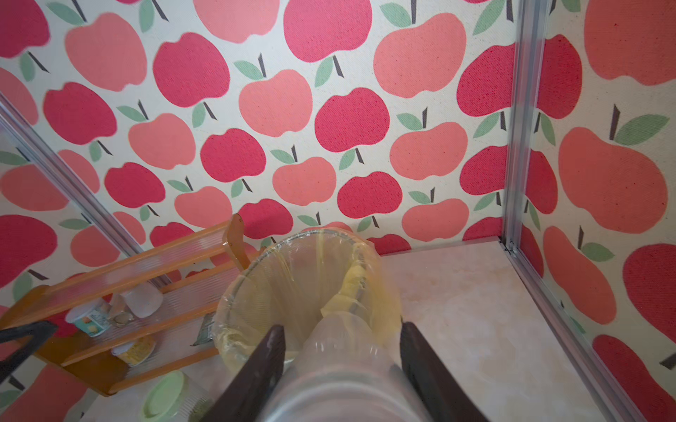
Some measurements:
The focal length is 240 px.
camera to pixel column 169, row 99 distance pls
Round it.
That's 0.59 meters.
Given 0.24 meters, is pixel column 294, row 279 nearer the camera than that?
no
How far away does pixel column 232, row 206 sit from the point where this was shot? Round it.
I'd estimate 0.73 meters.
